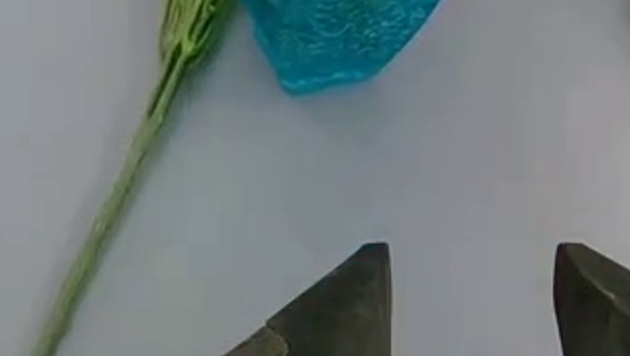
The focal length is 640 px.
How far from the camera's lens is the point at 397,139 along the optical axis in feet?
0.842

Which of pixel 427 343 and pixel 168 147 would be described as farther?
pixel 168 147

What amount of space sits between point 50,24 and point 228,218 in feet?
0.350

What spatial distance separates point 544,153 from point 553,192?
1.9 centimetres

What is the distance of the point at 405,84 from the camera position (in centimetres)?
27.2

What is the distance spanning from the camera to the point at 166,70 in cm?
24.6

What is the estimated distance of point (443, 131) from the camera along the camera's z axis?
10.34 inches

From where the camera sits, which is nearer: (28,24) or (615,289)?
(615,289)

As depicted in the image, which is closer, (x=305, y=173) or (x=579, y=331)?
(x=579, y=331)

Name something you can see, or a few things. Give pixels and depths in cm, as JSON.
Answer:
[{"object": "loose green stem", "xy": [143, 139], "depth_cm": 23.7}]

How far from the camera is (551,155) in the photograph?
0.264 m

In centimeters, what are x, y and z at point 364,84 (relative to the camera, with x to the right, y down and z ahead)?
(2.2, -3.9, 26.9)

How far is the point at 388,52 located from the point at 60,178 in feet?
0.406

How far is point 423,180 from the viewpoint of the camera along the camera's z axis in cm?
24.8

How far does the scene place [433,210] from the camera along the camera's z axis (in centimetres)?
24.2

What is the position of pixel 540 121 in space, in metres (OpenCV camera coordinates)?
(0.100, -0.025, 0.273)

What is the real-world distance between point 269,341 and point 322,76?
18.9cm

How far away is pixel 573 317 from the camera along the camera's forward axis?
90mm
